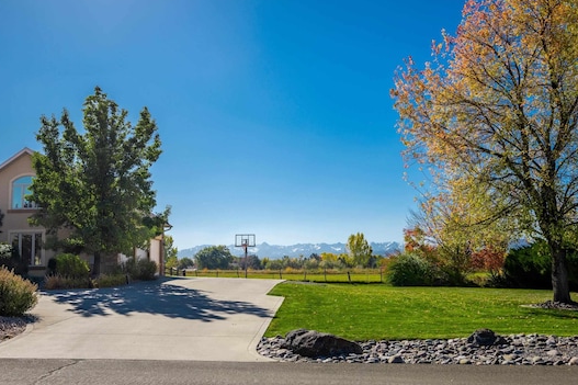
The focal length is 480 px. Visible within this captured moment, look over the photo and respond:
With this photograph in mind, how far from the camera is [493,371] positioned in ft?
24.8

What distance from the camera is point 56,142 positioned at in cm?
2462

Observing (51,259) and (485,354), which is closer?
(485,354)

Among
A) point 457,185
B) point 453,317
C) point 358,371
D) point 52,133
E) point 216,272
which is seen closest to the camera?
point 358,371

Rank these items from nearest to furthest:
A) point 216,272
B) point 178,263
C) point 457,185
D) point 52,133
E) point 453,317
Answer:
point 453,317, point 457,185, point 52,133, point 216,272, point 178,263

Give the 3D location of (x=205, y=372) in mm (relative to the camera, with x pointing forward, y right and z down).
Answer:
(7516, -1305, 2814)

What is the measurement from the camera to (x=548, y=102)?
16.2 meters

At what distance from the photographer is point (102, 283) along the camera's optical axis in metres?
22.3

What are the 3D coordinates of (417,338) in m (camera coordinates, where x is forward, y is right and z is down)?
(10.09, 2.67, 3.04)

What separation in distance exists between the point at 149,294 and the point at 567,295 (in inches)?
602

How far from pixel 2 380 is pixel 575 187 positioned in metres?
16.5

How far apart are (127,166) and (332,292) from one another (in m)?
12.4

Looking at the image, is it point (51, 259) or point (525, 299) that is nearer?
point (525, 299)

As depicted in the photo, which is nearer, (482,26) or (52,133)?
(482,26)

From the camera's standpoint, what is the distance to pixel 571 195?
52.4 feet

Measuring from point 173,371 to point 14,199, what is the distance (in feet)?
84.4

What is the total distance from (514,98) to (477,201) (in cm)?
360

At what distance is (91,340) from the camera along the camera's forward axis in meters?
10.1

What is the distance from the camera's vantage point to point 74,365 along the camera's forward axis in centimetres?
789

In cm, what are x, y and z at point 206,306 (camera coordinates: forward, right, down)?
(1554, -266, 368)

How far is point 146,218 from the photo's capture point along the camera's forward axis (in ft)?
85.8

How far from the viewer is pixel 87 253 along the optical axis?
996 inches

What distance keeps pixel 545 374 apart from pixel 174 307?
1094 centimetres
